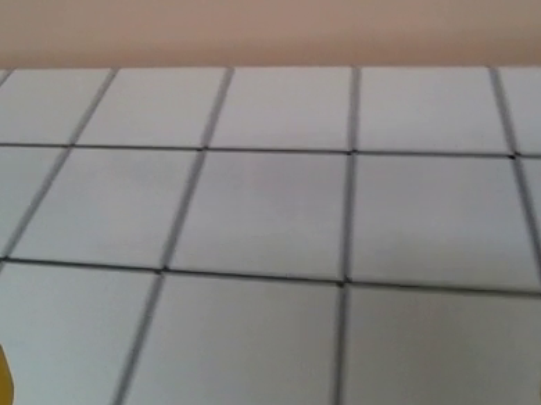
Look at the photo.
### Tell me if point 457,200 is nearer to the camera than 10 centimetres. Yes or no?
no

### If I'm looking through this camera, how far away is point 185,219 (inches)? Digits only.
13.0

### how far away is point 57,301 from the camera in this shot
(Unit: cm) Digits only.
29.9

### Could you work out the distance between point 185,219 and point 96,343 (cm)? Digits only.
8.7

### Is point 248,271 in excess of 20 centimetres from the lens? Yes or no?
yes

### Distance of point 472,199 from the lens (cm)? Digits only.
31.9

